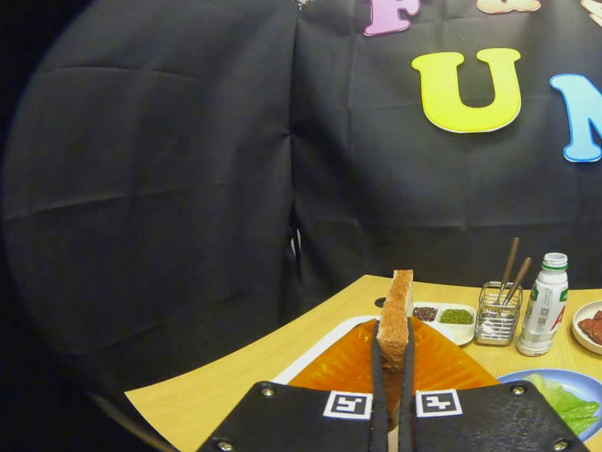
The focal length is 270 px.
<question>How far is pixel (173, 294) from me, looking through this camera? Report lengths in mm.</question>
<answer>706</answer>
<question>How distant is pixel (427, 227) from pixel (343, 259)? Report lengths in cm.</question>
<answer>33.2</answer>
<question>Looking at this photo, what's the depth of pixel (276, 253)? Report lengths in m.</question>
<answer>0.976</answer>
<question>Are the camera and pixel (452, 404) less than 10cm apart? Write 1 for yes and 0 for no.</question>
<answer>1</answer>
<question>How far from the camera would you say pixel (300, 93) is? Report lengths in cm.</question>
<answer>91.3</answer>
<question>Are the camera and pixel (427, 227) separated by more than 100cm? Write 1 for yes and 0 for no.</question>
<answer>0</answer>
